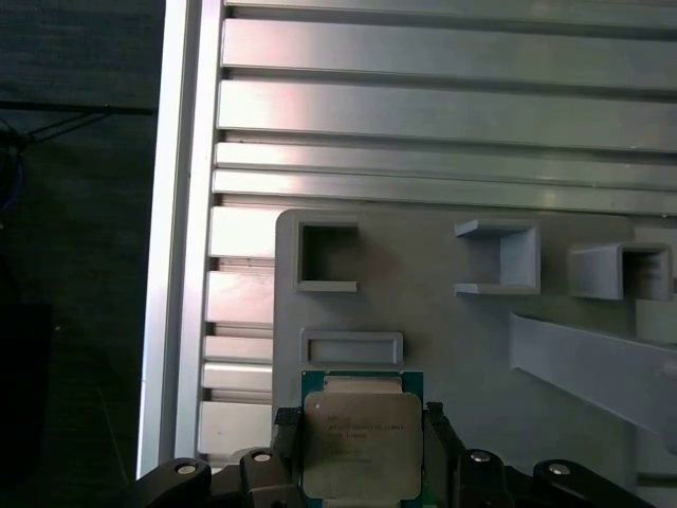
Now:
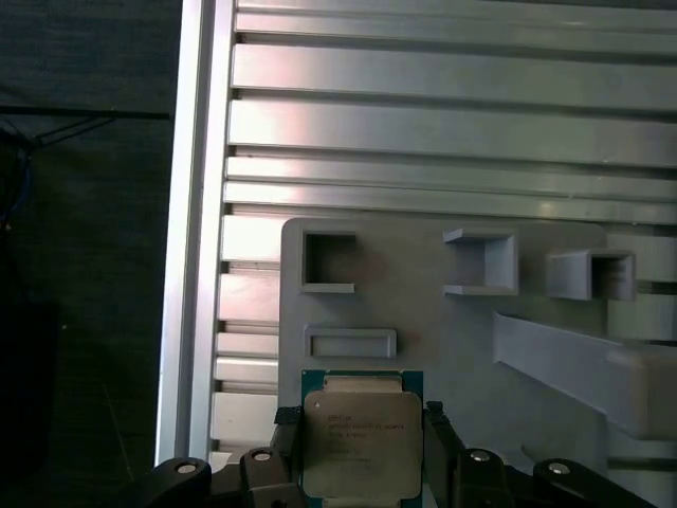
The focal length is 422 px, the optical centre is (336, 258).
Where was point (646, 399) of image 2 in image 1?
out of view
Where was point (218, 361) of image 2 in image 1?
[206, 367]
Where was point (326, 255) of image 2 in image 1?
[325, 250]
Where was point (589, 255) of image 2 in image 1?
[620, 250]
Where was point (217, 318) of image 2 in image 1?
[205, 319]
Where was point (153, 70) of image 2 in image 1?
[149, 65]
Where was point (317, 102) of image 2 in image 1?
[314, 82]
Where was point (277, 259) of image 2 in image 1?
[271, 255]
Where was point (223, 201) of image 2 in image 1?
[212, 191]
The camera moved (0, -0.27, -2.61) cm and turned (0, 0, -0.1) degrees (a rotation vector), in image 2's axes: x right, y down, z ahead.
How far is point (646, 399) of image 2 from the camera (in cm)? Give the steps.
Match in image 1: out of view, so can't triangulate
Depth by eye ≈ 13.6 cm
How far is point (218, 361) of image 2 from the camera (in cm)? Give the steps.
Match in image 1: (206, 367)
Lens distortion: small
Corrected for the turn = (206, 367) rotated by (0, 0, 0.1) degrees = (206, 367)
Disparity in x = 206 − 218 = -12 px
Pixels from centre = 206 − 336 = -130 px
Depth = (focal length × move right − pixels from centre × move ahead) ÷ disparity = (422 × 0 − (-130) × (-2.61)) ÷ (-12) = (0 − 339.3) ÷ (-12) = -339.3 ÷ (-12) = 28.3 cm
